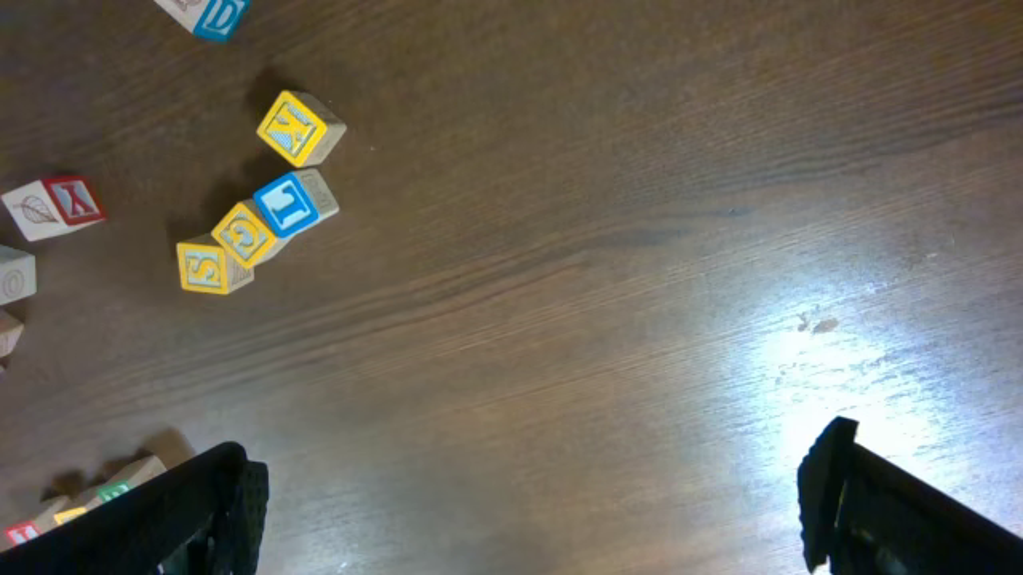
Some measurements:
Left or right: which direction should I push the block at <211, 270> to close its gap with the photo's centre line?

Right.

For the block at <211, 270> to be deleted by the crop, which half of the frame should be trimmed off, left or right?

Left.

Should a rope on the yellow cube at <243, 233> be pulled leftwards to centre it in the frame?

No.

